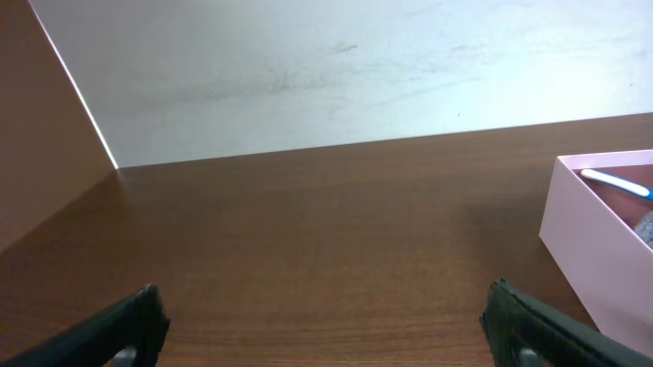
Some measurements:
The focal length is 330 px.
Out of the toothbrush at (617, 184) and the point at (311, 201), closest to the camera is the toothbrush at (617, 184).
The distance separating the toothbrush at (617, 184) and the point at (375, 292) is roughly 233 mm.
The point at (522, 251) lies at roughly 332 mm from the camera.
